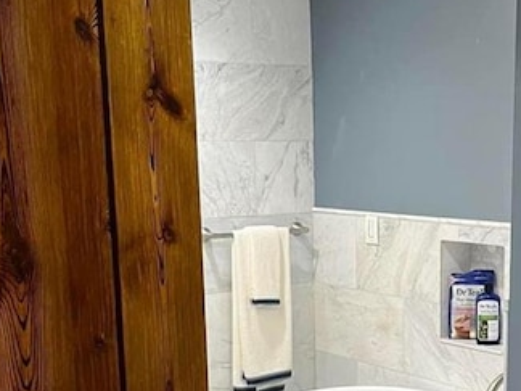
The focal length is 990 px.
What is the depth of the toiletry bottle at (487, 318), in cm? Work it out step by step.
Endpoints: (488, 292), (488, 346)
Actual span ~ 21.6 cm
Apparent span = 346 - 292 = 54 px
Depth = focal length * actual span / apparent span = 990 * 21.6 / 54 = 396.0 cm
